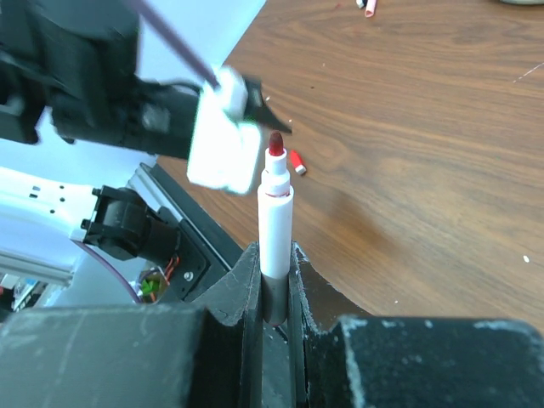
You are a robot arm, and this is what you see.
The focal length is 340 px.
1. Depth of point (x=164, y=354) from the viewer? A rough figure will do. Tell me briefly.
The camera depth at point (x=164, y=354) is 3 centimetres.
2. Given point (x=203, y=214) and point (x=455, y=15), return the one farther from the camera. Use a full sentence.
Of point (x=203, y=214) and point (x=455, y=15), the camera is farther from point (x=203, y=214).
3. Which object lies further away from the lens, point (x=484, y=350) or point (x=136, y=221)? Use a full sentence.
Looking at point (x=484, y=350) and point (x=136, y=221), the one further back is point (x=136, y=221).
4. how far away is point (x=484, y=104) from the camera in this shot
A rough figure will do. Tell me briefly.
Measured from the camera, point (x=484, y=104) is 34 centimetres away.
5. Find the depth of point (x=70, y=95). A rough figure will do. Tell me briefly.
The camera is separated from point (x=70, y=95) by 23 centimetres.
